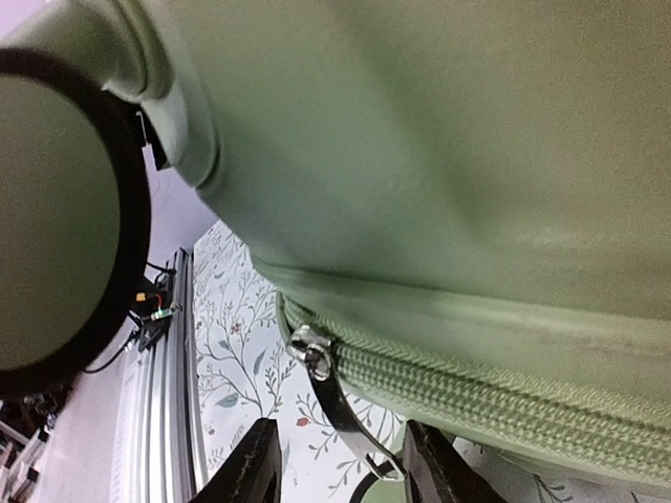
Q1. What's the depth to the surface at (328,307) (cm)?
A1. 7.9

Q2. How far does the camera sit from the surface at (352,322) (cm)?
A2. 7.5

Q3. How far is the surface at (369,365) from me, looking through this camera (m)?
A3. 0.072

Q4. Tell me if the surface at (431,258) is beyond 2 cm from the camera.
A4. Yes

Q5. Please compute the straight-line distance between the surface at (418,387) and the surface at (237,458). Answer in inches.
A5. 1.7

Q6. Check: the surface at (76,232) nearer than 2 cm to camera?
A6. No

